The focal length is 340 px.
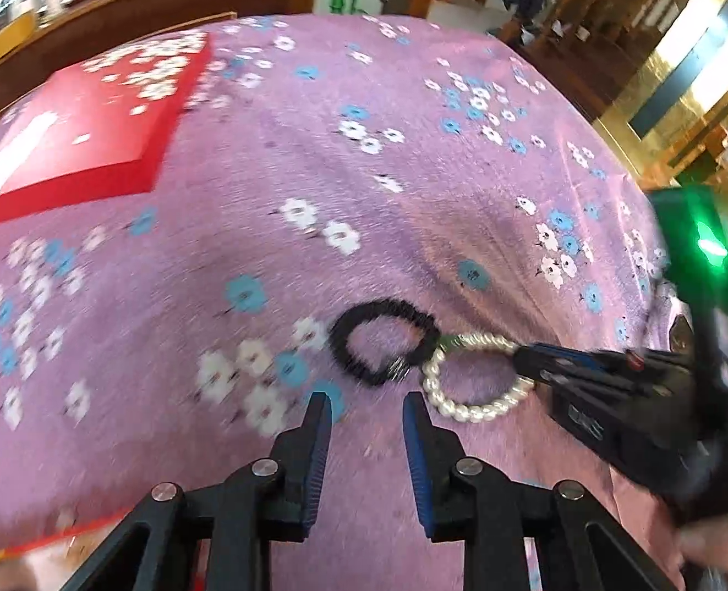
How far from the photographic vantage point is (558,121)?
0.379m

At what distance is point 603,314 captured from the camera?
244 mm

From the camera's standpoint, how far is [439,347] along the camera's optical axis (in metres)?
0.202

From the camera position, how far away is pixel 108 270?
0.181 metres

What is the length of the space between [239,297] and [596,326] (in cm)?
27.5

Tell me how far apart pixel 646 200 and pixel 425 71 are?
1.190ft

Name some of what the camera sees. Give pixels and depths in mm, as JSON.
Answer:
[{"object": "tabletop", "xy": [425, 129], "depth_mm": 294}]

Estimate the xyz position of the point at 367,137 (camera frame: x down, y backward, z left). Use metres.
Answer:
(-0.137, -0.272, -0.003)

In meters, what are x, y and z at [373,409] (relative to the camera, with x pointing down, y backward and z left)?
(0.063, -0.180, -0.005)

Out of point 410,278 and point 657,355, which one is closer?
point 657,355

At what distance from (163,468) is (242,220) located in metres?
0.164

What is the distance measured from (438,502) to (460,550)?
140 mm

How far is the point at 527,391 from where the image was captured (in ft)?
0.657

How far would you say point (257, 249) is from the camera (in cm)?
20.8

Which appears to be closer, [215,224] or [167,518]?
[167,518]

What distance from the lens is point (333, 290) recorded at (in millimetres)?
206

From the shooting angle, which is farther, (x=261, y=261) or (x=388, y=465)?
(x=261, y=261)

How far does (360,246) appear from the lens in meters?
0.223
